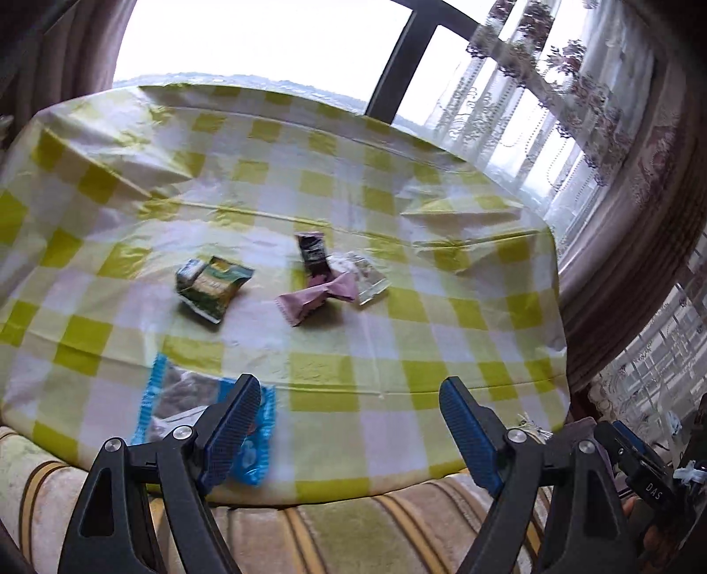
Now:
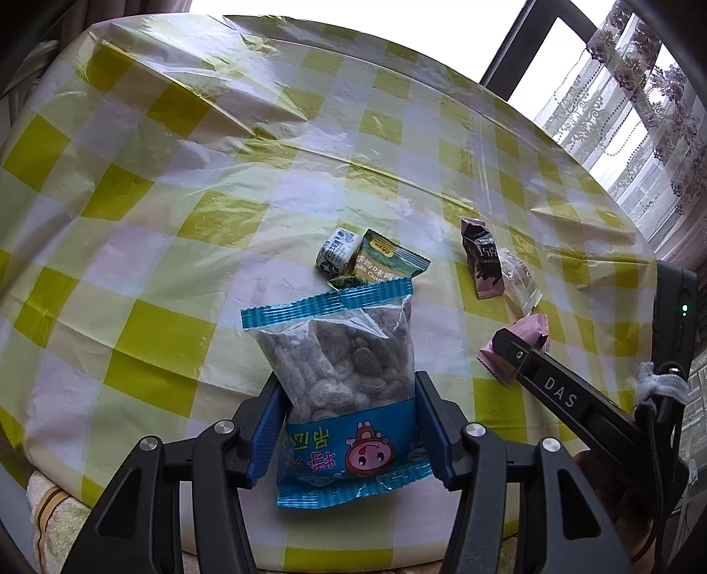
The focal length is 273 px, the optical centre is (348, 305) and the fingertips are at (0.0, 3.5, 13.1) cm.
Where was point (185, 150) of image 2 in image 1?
[104, 215]
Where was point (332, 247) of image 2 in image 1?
[182, 271]
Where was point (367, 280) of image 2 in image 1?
[201, 288]
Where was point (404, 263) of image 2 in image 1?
[235, 274]
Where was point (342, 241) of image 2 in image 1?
[190, 266]
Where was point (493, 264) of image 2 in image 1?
[319, 264]
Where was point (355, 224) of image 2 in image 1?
[209, 253]
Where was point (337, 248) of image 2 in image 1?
[185, 271]
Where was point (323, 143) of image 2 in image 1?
[200, 195]
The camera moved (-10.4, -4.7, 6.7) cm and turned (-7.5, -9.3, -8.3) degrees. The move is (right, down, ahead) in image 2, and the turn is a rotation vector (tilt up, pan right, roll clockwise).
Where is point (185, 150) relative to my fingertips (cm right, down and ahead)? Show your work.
Same point in image 1: (104, 215)
Lens distortion: too large to triangulate
Estimated depth ≈ 19.3 cm
Right of the camera ≈ -15.4 cm
Down from the camera ≈ -14.6 cm
From the fingertips = (right, down, depth) − fingertips = (-15.4, -14.6, 19.3) − (0.0, 3.5, 13.1) = (-15.4, -18.1, 6.2) cm
Between the fingers? no
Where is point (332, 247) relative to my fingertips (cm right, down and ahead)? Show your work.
Same point in image 1: (182, 271)
Lens distortion: too large to triangulate
Estimated depth ≈ 17.7 cm
Right of the camera = (x − centre x) × depth ÷ focal length = (332 − 348) × 17.7 ÷ 273 = -1.0 cm
Down from the camera = (y − centre y) × depth ÷ focal length = (247 − 305) × 17.7 ÷ 273 = -3.8 cm
From the fingertips = (right, down, depth) − fingertips = (-1.0, -3.8, 17.7) − (0.0, 3.5, 13.1) = (-1.0, -7.3, 4.6) cm
Between the fingers? no
